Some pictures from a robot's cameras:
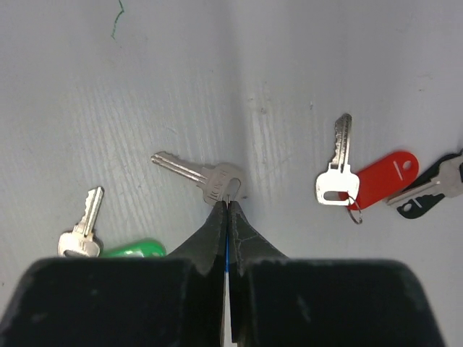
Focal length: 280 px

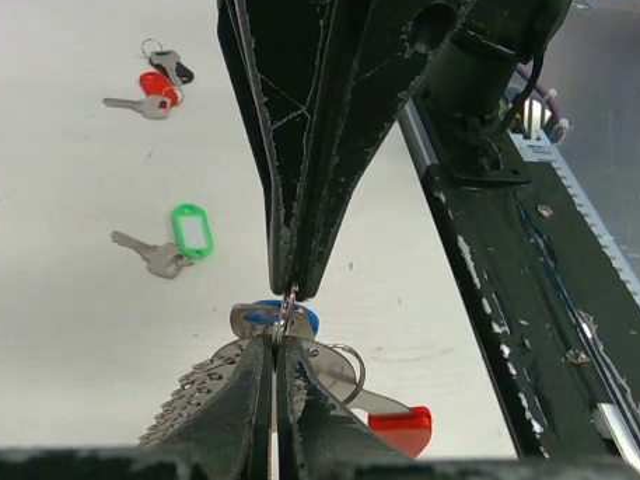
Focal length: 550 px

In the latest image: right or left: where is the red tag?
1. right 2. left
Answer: 2
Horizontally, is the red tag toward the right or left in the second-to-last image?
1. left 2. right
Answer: 2
